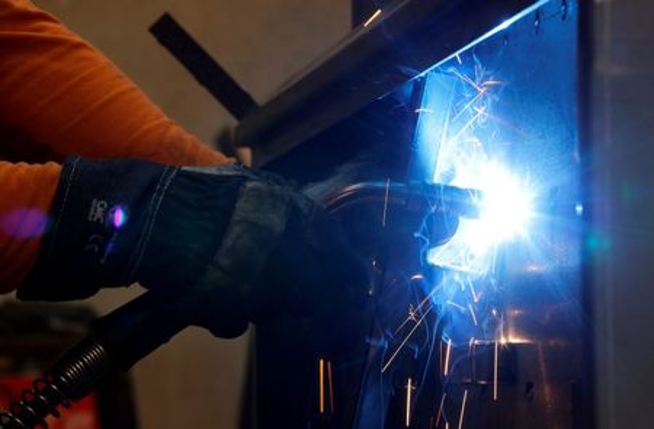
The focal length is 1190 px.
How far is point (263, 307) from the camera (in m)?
0.928
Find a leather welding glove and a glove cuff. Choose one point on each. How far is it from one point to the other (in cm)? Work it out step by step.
Leather welding glove: pixel (195, 243), depth ≈ 90.2 cm
Glove cuff: pixel (96, 227), depth ≈ 90.1 cm
Difference in the image plane ≈ 7.6 cm
Depth difference = 90.2 - 90.1 = 0.1 cm
Total distance = √(difference in the image plane² + depth difference²) = √(7.6² + 0.1²) = 7.6 cm
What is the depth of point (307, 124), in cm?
119.0
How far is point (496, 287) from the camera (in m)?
0.976
